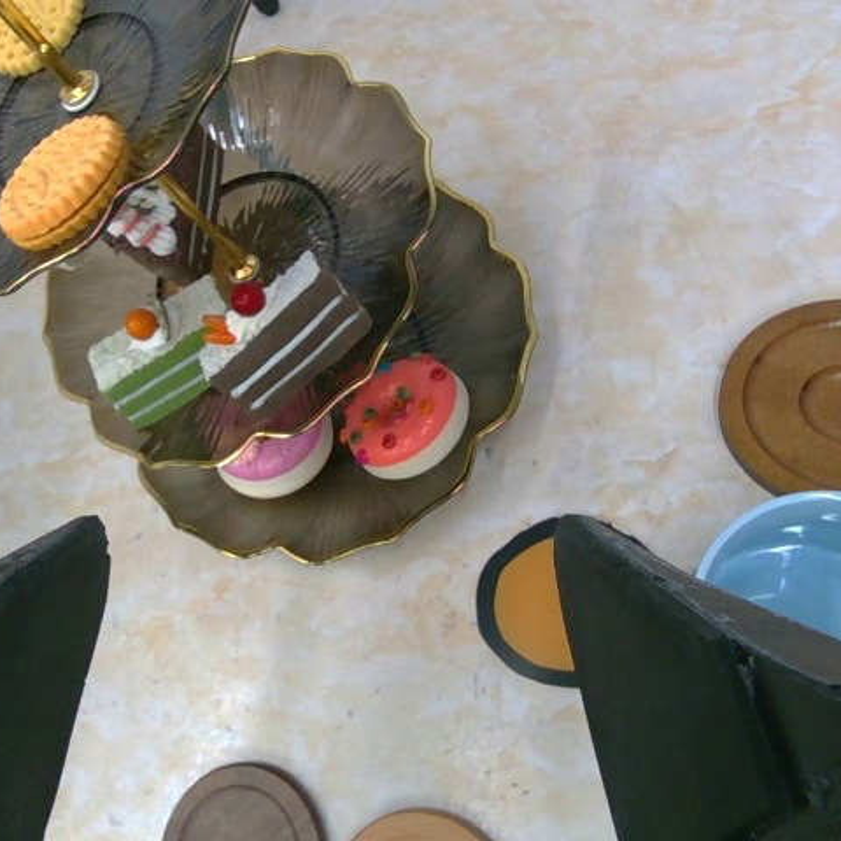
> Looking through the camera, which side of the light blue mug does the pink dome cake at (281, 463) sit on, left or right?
left
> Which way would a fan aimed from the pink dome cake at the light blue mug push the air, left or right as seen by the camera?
right
